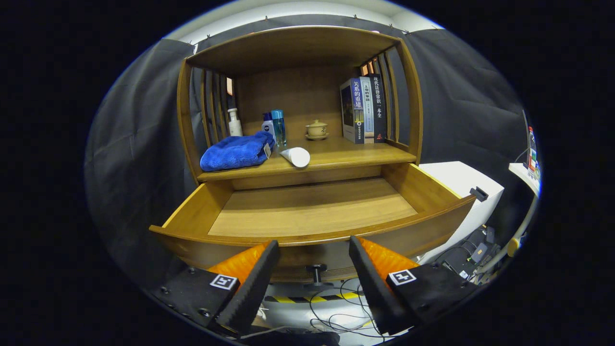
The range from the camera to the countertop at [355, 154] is 35.7 cm.
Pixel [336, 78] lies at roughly 50.9 cm from the camera.
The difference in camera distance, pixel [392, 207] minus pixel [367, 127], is -10.7 cm.
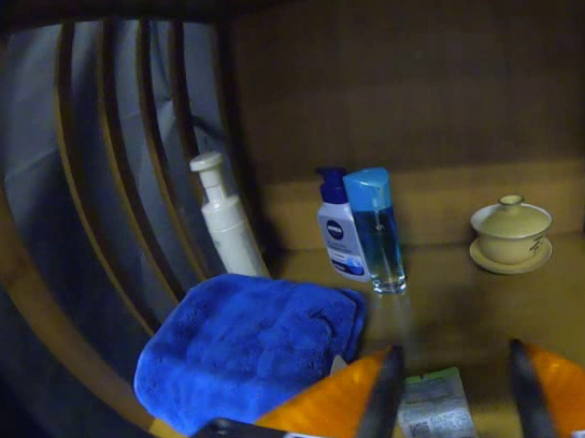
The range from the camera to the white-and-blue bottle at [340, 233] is 35.3 cm.
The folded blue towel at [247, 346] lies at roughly 24.6 cm from the camera.
